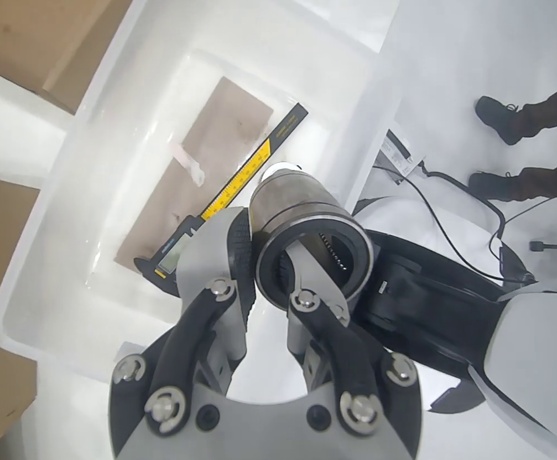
Looking at this photo, what's the depth of the spot at (202, 117)?
Answer:
26.4 cm
Depth to the spot at (279, 361), please.
Answer:
29.3 cm
Quick one: the spot at (345, 42) or the spot at (423, 53), which is farther out from the camera?
Answer:
the spot at (423, 53)
When you look at this photo, can you tell me which of the two, the spot at (138, 253) or the spot at (426, 363), is positioned farther away from the camera that took it?
Answer:
the spot at (426, 363)
depth of the spot at (456, 183)
Answer:
116.9 cm
I want to know how far the spot at (456, 183) is from the spot at (202, 117).
Answer:
124.5 cm
